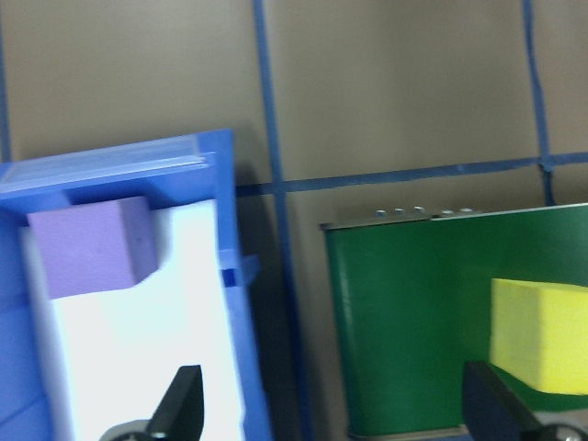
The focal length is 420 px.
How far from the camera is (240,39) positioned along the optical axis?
0.38 meters

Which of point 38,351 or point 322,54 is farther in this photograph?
point 322,54

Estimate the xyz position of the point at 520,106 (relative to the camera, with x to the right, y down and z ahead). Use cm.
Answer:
(19.6, -10.1, 37.4)

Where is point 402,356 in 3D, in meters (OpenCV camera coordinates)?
(0.078, 0.101, 0.316)

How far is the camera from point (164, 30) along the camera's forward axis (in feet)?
1.26

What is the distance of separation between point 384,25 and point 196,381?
352 mm

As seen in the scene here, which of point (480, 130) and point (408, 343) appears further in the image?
point (480, 130)

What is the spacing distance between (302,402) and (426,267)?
0.16 m

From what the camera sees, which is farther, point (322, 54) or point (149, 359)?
point (322, 54)

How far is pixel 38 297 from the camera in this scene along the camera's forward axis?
13.16 inches

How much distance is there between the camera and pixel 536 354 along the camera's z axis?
290 mm

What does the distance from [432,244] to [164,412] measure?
9.72 inches

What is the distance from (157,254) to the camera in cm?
33.7

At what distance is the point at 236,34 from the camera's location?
382mm

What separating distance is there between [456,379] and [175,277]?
0.23 m

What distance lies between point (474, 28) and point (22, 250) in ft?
1.39

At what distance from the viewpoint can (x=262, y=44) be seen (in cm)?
38.0

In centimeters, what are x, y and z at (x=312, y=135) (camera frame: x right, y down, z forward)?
(1.3, -7.6, 37.6)

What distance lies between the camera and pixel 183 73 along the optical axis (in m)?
0.38

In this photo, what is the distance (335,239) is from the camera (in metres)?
0.32

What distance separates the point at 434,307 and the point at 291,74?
0.23 meters
